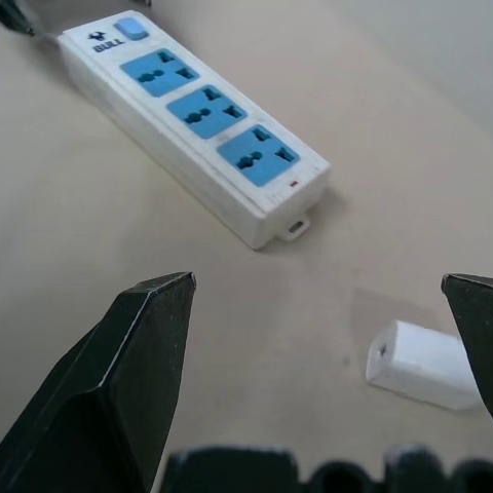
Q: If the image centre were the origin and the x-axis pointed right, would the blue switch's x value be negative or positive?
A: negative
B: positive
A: A
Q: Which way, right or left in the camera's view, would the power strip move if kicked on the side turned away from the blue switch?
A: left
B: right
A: A
